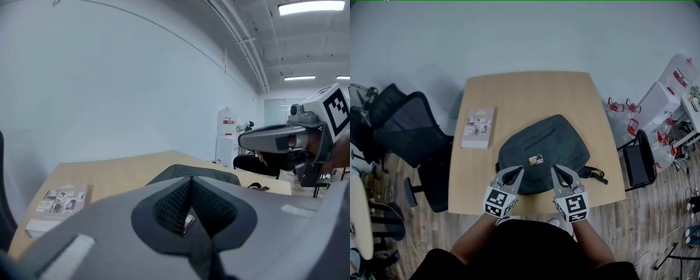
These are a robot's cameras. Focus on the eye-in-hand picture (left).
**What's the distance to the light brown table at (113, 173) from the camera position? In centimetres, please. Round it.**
Roughly 53 cm.

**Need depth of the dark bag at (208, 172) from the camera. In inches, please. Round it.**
Close to 17 in.

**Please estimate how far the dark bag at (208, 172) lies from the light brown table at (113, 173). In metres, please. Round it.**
Around 0.49 m, point to point.

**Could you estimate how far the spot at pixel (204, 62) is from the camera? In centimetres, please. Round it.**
I'd estimate 116 cm.

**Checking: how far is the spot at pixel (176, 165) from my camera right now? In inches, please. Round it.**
18 in, roughly.

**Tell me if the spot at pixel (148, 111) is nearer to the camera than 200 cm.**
yes

